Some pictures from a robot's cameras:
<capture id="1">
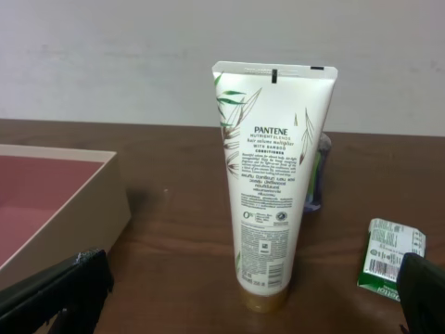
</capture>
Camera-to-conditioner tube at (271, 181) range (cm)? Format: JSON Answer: {"value_cm": 20.4}
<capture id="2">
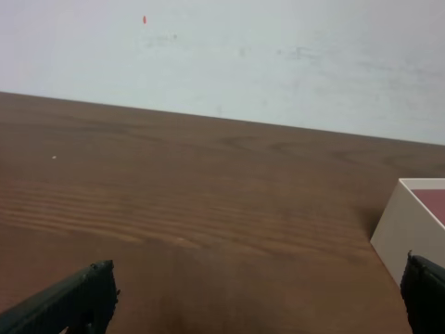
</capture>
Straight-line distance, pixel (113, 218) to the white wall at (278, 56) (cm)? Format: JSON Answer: {"value_cm": 39.7}
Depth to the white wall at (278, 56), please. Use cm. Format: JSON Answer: {"value_cm": 54.8}
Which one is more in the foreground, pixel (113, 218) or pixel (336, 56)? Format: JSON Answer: {"value": "pixel (113, 218)"}
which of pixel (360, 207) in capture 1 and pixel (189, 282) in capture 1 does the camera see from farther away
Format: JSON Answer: {"value": "pixel (360, 207) in capture 1"}
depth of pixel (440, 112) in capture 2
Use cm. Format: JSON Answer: {"value_cm": 55.8}
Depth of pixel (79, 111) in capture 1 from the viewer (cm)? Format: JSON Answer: {"value_cm": 66.1}
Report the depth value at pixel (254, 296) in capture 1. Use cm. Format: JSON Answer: {"value_cm": 25.9}
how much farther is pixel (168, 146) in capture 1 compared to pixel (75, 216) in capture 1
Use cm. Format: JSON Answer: {"value_cm": 28.6}
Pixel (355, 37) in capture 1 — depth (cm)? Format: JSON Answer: {"value_cm": 51.0}
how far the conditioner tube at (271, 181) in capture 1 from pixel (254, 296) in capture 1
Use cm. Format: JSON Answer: {"value_cm": 11.6}
